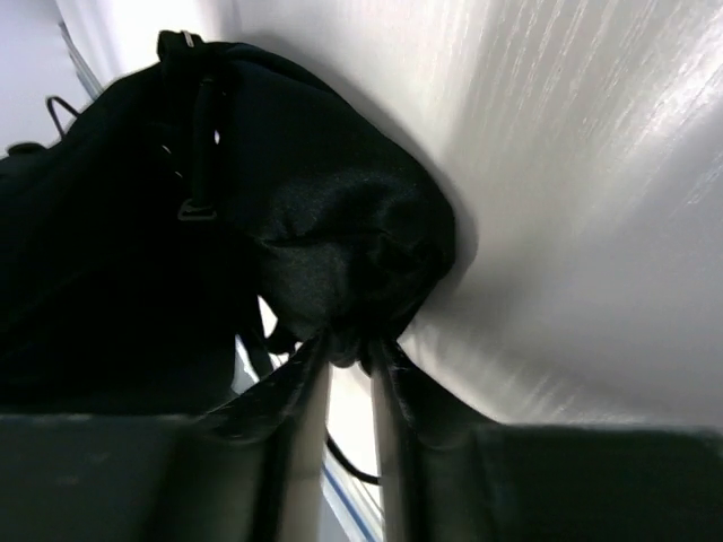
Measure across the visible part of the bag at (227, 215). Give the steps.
Actual span: about 12.5 cm
Edges: (227, 43), (227, 381)
Span in the image = 381 - 43 = 338 px
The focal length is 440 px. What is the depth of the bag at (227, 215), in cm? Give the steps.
Distance = focal length * actual span / span in the image = 440 * 12.5 / 338 = 16.3 cm
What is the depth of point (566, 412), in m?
0.104
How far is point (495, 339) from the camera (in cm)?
11.5
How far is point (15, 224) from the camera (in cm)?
13.4
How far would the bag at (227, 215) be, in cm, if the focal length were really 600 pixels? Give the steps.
Distance = focal length * actual span / span in the image = 600 * 12.5 / 338 = 22.2 cm
